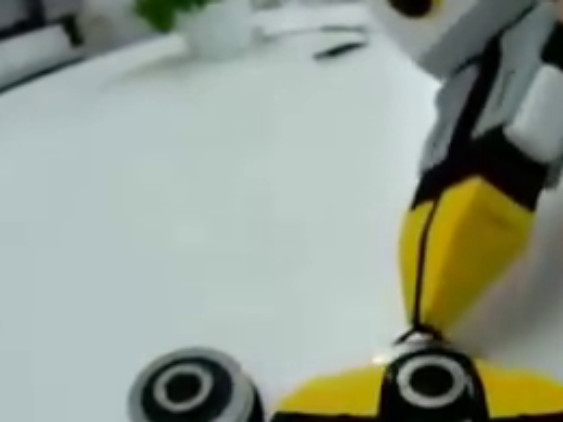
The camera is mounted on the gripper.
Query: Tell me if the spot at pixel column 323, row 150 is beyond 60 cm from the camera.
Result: no
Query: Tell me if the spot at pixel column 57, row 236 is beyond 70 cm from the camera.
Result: no
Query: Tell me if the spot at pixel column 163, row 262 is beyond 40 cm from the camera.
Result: no
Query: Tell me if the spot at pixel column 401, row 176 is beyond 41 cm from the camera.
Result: no
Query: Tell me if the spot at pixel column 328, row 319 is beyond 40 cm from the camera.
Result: no
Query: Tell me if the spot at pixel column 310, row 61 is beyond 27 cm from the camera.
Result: yes
